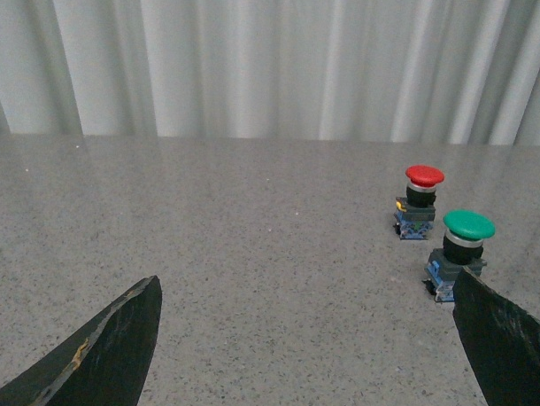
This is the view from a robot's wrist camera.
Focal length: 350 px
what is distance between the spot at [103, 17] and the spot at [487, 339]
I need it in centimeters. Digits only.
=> 72.8
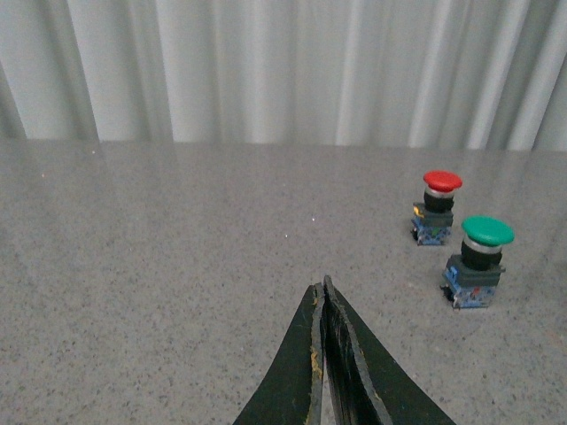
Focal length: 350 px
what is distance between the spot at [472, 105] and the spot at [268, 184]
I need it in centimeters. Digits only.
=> 42.8
